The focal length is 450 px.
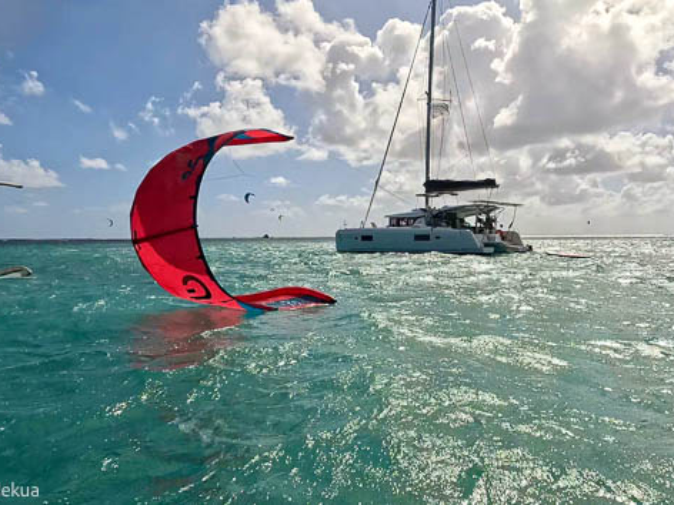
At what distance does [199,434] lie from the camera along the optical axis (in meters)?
2.95

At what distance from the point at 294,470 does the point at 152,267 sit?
16.1 ft

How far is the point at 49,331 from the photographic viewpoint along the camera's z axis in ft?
20.6

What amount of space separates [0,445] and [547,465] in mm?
3269

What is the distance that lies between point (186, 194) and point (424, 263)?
53.7 ft

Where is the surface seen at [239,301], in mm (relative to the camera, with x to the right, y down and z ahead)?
(-1560, 788, 7186)

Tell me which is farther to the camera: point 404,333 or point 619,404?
point 404,333

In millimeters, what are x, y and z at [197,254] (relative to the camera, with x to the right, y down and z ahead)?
(-2001, 32, 6478)

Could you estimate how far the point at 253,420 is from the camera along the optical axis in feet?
10.5

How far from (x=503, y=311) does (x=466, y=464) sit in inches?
224

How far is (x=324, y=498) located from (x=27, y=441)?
6.55ft

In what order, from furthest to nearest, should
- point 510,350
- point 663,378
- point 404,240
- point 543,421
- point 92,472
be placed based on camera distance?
point 404,240
point 510,350
point 663,378
point 543,421
point 92,472

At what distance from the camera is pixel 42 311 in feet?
26.4

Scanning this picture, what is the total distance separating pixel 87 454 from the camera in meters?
2.69

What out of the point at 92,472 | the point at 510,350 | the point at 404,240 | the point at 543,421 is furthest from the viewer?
the point at 404,240

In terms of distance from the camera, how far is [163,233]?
6411mm

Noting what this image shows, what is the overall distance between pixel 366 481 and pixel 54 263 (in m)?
29.1

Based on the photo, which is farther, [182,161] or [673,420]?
[182,161]

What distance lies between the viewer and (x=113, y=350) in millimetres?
5188

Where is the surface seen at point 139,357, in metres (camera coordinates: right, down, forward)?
(-2.14, 1.14, 4.87)

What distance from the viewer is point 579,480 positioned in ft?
7.78

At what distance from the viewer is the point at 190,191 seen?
6.12m

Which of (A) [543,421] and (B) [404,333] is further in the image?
(B) [404,333]
